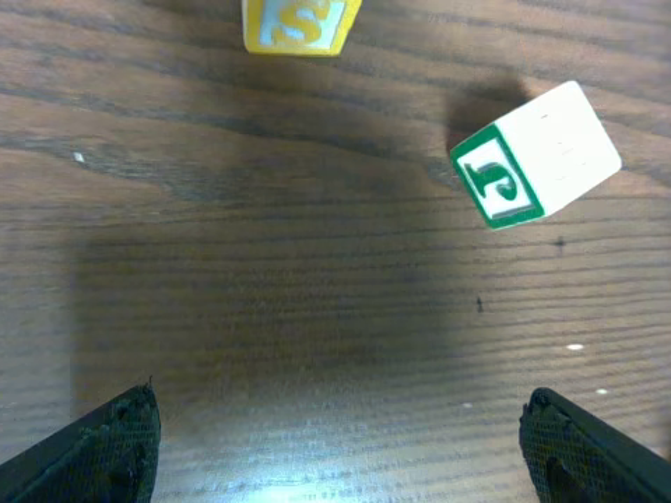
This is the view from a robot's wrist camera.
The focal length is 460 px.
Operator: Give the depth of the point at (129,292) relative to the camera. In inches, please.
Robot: Roughly 4.9 in
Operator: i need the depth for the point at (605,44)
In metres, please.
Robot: Roughly 0.174 m
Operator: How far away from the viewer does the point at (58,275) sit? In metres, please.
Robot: Roughly 0.121 m
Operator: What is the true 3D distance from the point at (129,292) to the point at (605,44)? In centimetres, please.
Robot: Roughly 19.3 cm
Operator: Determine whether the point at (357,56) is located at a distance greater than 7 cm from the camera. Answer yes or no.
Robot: Yes
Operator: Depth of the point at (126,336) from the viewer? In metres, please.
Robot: Roughly 0.123 m
